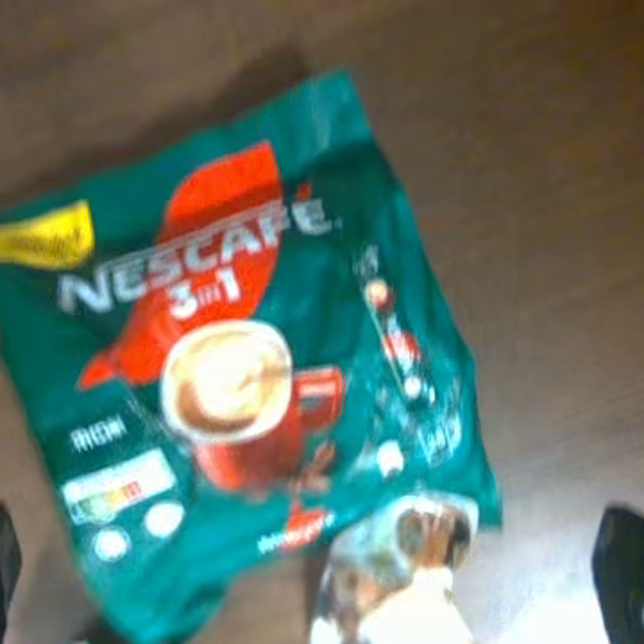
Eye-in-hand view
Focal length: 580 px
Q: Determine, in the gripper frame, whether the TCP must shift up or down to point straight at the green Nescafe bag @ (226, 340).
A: down
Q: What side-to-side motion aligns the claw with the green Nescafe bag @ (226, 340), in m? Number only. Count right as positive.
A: -0.036
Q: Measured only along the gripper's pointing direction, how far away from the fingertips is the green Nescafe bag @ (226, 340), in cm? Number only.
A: 14.9
